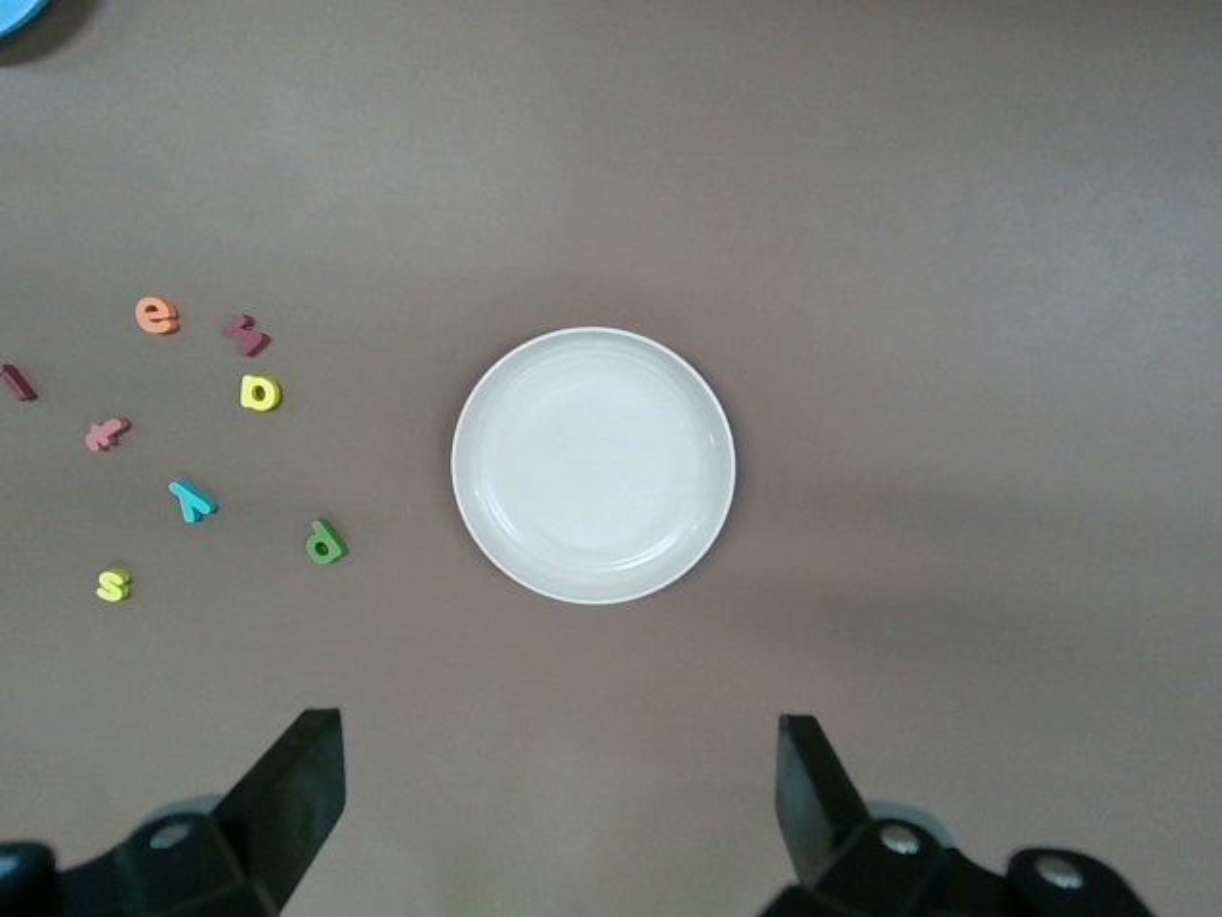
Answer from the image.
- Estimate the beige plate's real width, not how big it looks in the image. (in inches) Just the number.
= 7.9
